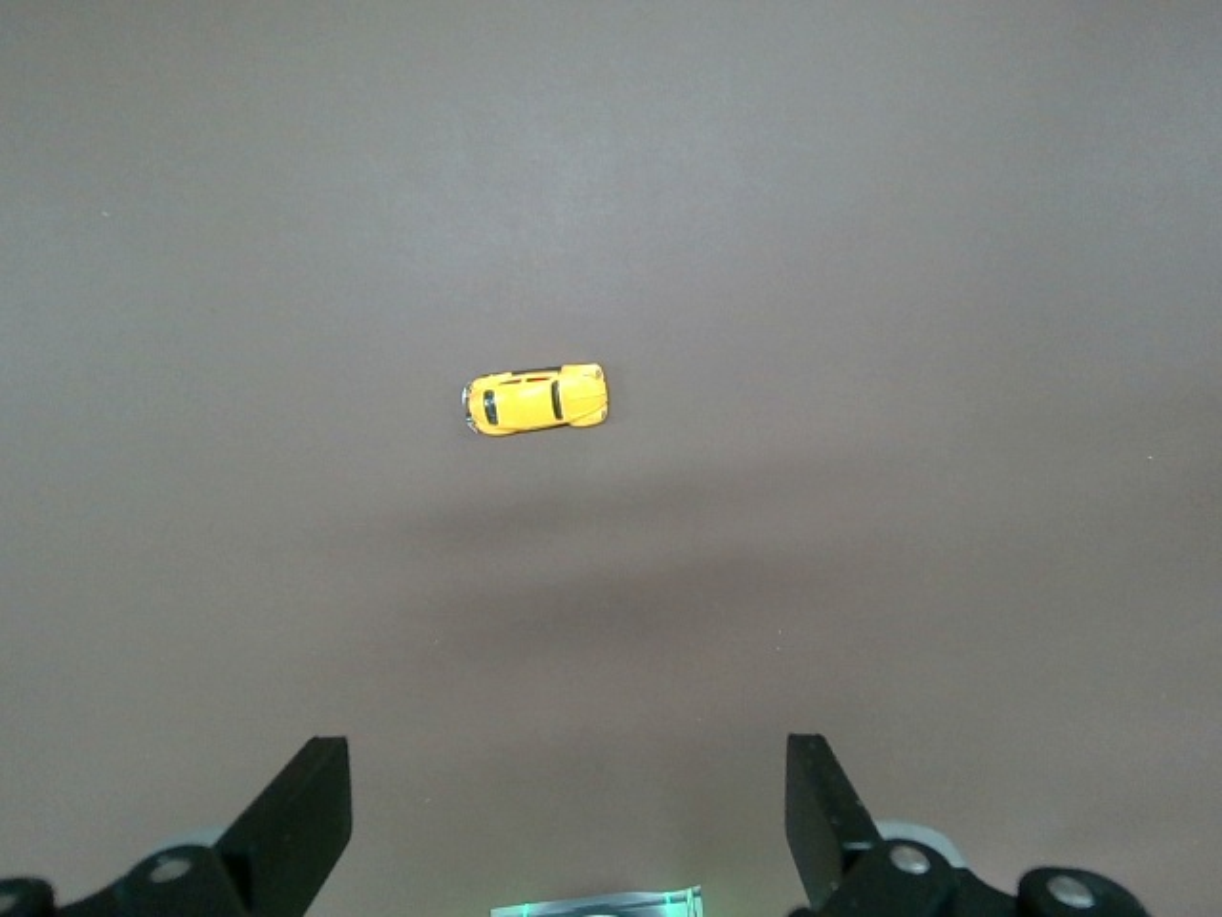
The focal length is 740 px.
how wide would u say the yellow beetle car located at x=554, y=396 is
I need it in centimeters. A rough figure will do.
5 cm wide.

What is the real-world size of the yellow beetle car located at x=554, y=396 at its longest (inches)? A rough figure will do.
4 in.

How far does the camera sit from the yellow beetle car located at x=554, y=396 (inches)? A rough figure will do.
Roughly 22 in from the viewpoint.

